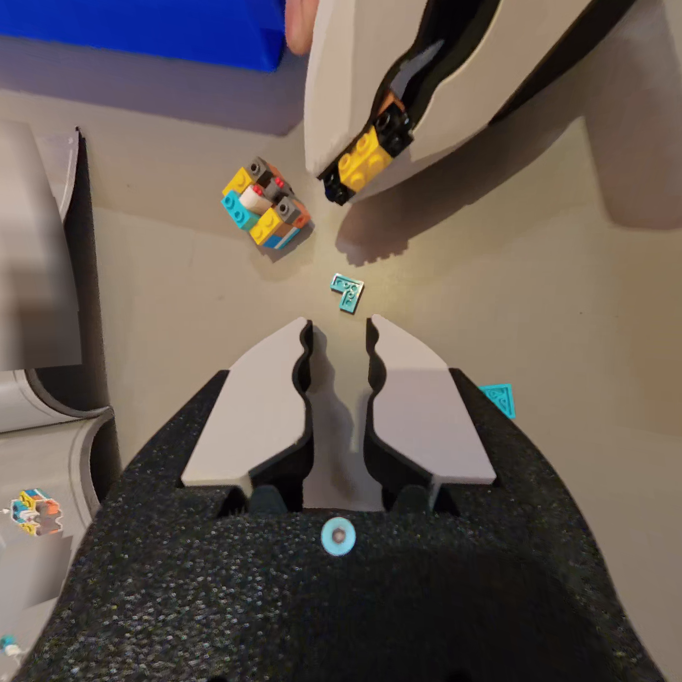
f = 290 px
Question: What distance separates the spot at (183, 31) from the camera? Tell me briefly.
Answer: Around 140 millimeters.

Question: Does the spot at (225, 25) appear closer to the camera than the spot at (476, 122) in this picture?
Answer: no

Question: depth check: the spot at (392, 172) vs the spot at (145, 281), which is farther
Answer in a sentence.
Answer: I'd go with the spot at (145, 281).

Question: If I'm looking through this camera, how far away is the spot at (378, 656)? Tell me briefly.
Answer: Depth: 38 millimeters.

